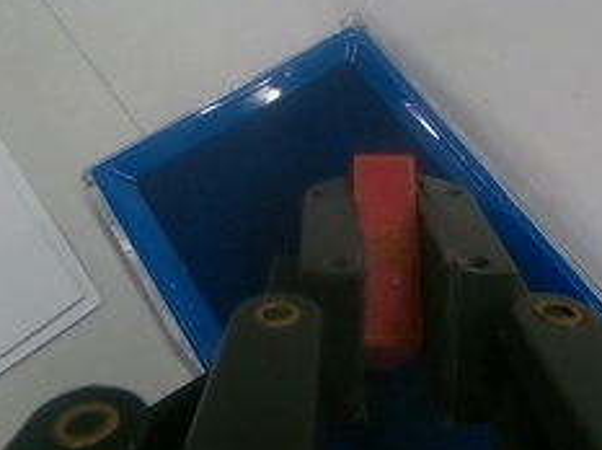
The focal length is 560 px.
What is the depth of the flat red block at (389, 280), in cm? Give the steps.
Physical size ≈ 3.7 cm
Edges: (384, 157), (394, 366)
Size in pixels = √((394 − 384)² + (366 − 157)²) = 209 px
Depth = focal length × physical size / size in pixels = 560 × 3.7 / 209 = 9.9 cm
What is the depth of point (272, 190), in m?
0.140
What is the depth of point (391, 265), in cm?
9.2
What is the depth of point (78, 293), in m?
0.143
